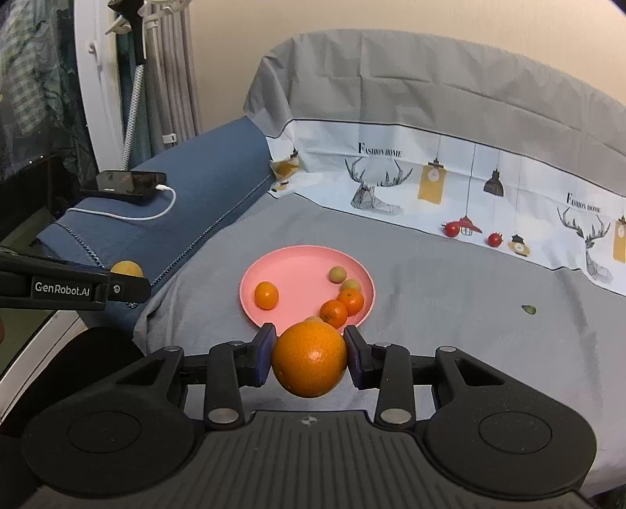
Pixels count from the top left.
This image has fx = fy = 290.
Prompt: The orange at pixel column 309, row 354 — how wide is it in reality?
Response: 3.1 centimetres.

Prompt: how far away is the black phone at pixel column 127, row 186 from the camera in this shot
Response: 38.9 centimetres.

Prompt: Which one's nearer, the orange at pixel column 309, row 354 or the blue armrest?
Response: The orange.

